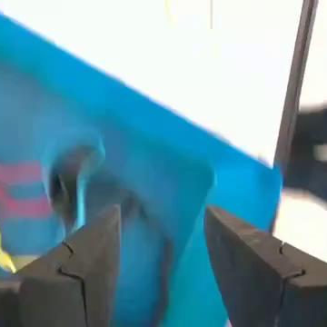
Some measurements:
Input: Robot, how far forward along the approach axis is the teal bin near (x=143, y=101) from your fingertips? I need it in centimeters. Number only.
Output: 9.3
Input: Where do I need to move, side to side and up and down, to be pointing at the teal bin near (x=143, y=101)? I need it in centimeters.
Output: left 0.6, up 3.0
